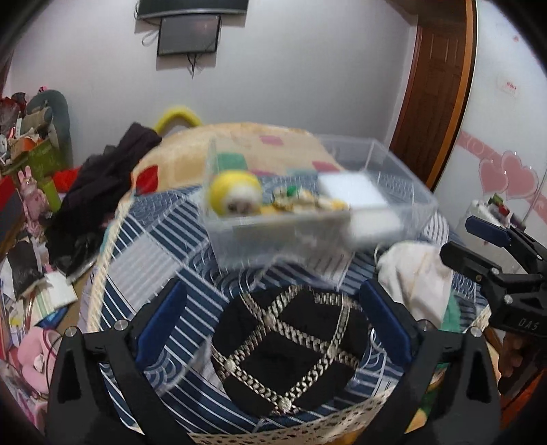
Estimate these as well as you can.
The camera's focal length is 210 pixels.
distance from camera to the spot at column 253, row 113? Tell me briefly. Approximately 1.44 meters.
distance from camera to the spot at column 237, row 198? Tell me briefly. Approximately 0.17 meters.
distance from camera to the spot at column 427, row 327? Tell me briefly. Approximately 0.06 meters.
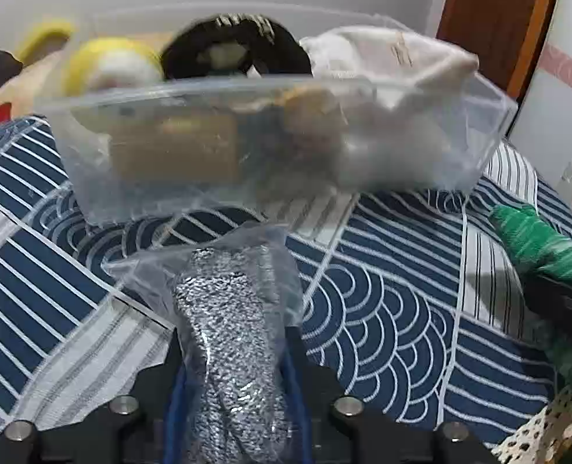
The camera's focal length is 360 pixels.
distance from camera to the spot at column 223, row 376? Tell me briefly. Approximately 0.09 meters.
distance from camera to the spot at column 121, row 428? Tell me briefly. Approximately 0.06 meters.
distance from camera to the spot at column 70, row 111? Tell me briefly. Approximately 0.11 meters.
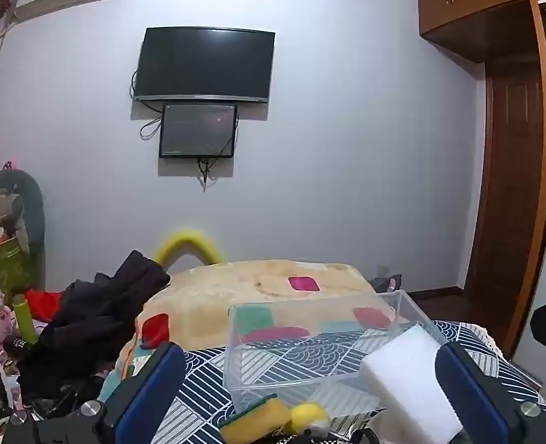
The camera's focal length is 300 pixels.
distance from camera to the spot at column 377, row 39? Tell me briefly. Approximately 1.68 meters.
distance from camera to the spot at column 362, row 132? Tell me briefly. Approximately 1.77 meters.
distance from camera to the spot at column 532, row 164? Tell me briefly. Approximately 1.46 meters.
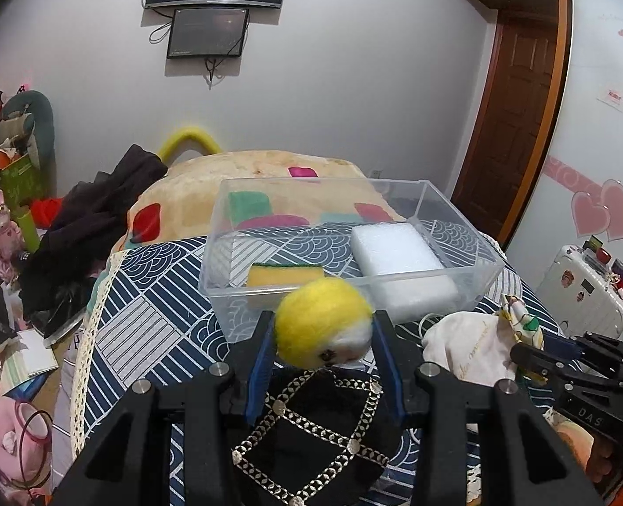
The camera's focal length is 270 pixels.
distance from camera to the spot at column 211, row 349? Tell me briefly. Approximately 0.20 meters.
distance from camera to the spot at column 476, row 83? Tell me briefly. Approximately 1.63 meters.
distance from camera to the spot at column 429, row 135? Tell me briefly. Approximately 1.83 meters.
